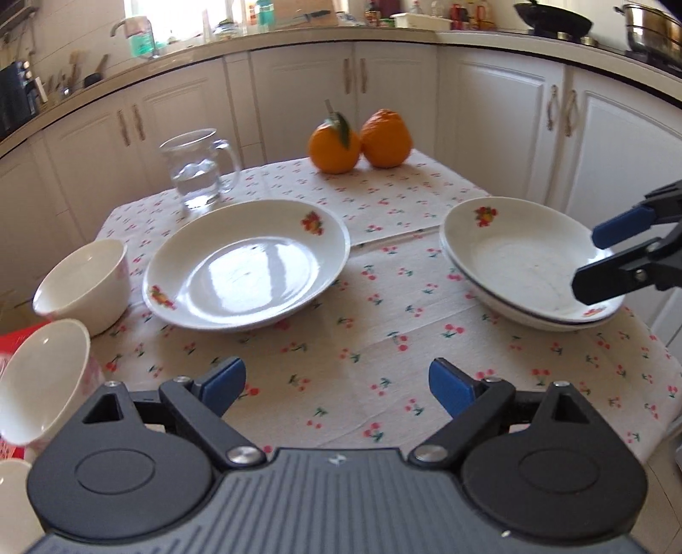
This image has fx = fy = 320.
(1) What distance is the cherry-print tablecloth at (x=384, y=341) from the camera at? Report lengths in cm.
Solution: 21.8 cm or so.
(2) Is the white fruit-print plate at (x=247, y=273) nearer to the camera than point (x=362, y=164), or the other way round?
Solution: the white fruit-print plate at (x=247, y=273)
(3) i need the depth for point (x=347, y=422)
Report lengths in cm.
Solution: 17.4 cm from the camera.
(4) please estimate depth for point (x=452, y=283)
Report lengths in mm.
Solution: 260 mm from the camera.
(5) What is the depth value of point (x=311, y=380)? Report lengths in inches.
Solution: Its depth is about 7.8 in.
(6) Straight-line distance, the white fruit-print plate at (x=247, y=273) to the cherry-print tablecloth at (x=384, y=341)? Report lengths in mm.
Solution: 140 mm
